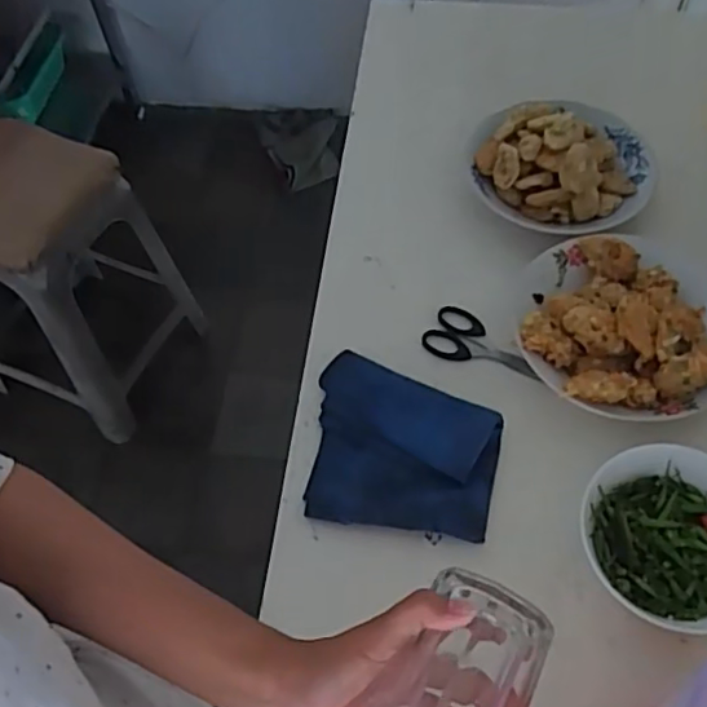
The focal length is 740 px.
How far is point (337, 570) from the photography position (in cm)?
58.6

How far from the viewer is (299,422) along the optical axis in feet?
2.158

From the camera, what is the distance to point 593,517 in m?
0.571

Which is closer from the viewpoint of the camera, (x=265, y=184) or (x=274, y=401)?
(x=274, y=401)

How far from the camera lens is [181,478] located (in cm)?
140.6

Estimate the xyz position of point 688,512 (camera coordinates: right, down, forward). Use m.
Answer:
(0.265, 0.126, 0.577)

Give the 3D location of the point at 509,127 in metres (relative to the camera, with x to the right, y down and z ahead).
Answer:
(0.166, -0.239, 0.794)

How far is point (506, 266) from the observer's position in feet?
2.398

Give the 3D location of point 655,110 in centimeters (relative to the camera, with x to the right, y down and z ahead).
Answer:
(44.0, -35.3, 108.8)

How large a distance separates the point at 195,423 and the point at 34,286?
1.511ft

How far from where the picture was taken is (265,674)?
0.355 m

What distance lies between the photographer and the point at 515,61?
1087mm

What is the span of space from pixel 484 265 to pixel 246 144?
1293 mm

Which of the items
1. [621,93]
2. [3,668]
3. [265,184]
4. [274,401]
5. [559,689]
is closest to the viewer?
[3,668]

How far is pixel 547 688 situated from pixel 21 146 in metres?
1.137

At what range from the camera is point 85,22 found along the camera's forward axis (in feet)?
5.823

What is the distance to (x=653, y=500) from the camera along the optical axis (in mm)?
584

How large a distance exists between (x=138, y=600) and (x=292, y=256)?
1.573 metres

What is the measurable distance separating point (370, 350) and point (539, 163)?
10.34 inches

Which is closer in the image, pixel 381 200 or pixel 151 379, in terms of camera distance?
pixel 381 200

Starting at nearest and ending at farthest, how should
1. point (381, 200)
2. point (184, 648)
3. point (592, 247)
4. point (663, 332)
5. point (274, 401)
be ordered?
1. point (184, 648)
2. point (663, 332)
3. point (592, 247)
4. point (381, 200)
5. point (274, 401)

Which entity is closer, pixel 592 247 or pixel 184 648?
pixel 184 648
